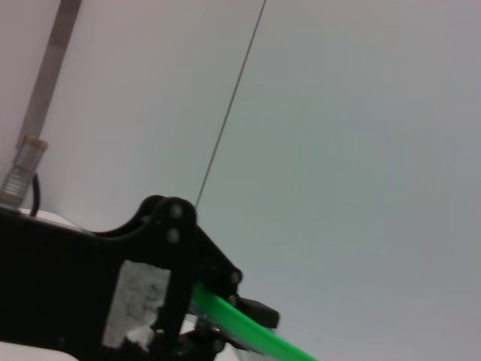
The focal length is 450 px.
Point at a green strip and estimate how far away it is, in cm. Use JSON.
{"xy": [248, 331], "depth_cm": 19.6}
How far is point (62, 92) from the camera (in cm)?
90.8
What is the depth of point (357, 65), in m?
0.518
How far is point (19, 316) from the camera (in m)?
0.154
